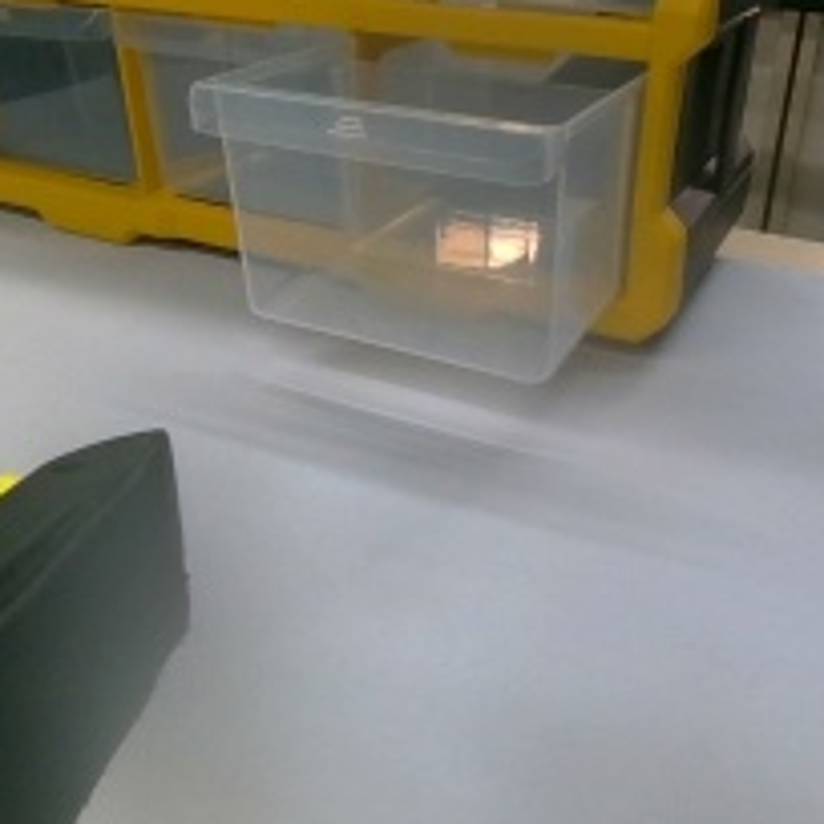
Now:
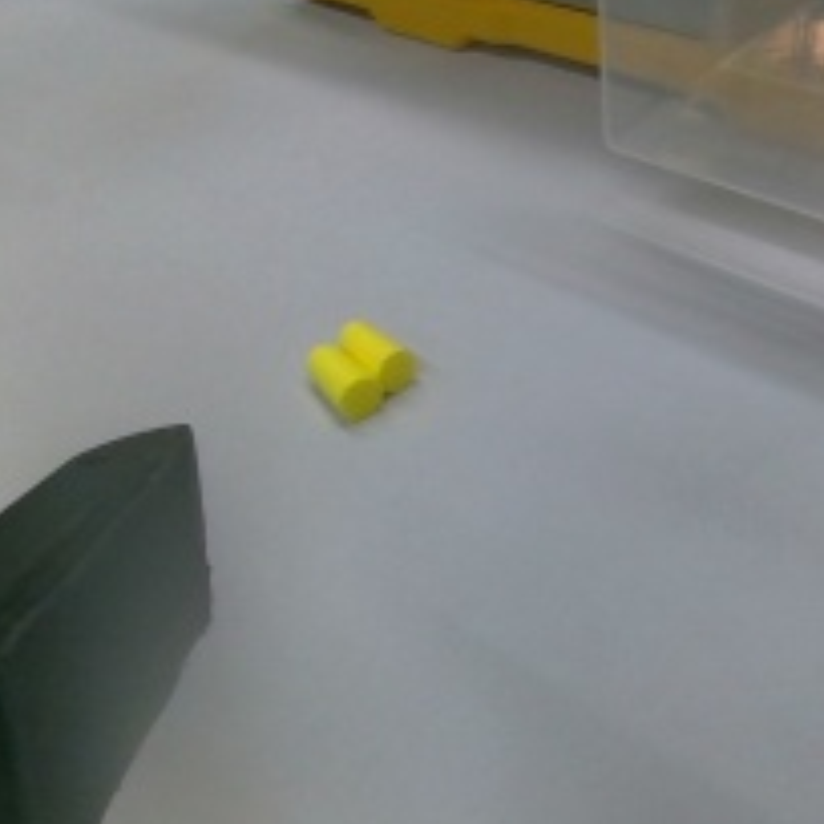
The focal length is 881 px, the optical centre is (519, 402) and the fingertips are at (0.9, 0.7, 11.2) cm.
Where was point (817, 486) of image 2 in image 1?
[437, 566]
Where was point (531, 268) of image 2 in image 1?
[188, 420]
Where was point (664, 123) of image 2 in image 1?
[303, 292]
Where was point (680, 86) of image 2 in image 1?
[319, 264]
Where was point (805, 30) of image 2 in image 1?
[428, 223]
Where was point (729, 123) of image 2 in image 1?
[365, 293]
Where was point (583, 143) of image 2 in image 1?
[245, 318]
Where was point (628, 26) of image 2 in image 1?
[274, 219]
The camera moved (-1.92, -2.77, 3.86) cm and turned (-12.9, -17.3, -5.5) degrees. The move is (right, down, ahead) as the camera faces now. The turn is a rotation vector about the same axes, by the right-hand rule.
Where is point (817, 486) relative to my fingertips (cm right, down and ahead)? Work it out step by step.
In image 1: (437, 566)
Lens distortion: small
With the camera's turn undone = (437, 566) rotated by (12.9, 17.3, 5.5) degrees = (700, 370)
Shift in x = 700 - 817 = -117 px
Pixels from centre = 700 - 519 = 181 px
Depth = (focal length × move right - pixels from centre × move ahead) / shift = (881 × (-1.92) - 181 × 3.86) / (-117) = (-1691.52 - 698.66) / (-117) = -2390.18 / (-117) = 20.4 cm
Right of the camera = (x - centre x) × depth / focal length = (817 - 519) × 20.4 / 881 = 6.9 cm
Down from the camera = (y - centre y) × depth / focal length = (486 - 402) × 20.4 / 881 = 1.9 cm
From the fingertips = (right, down, depth) - fingertips = (6.9, 1.9, 20.4) - (0.9, 0.7, 11.2) = (6.0, 1.2, 9.2) cm
Between the fingers? no
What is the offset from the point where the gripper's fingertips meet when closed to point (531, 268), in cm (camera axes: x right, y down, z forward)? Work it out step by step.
In image 1: (188, 420)
Lens distortion: small
With the camera's turn undone = (188, 420) rotated by (12.9, 17.3, 5.5) degrees = (474, 205)
Shift in y = 205 - 268 = -63 px
Pixels from centre = 205 - 402 = -197 px
Depth = (focal length × move down - pixels from centre × move ahead) / shift = (881 × (-2.77) - (-197) × 3.86) / (-63) = (-2440.37 - (-760.42)) / (-63) = -1679.95 / (-63) = 26.7 cm
Right of the camera = (x - centre x) × depth / focal length = (531 - 519) × 26.7 / 881 = 0.4 cm
Down from the camera = (y - centre y) × depth / focal length = (268 - 402) × 26.7 / 881 = -4.1 cm
From the fingertips = (right, down, depth) - fingertips = (0.4, -4.1, 26.7) - (0.9, 0.7, 11.2) = (-0.5, -4.8, 15.5) cm
Between the fingers? no
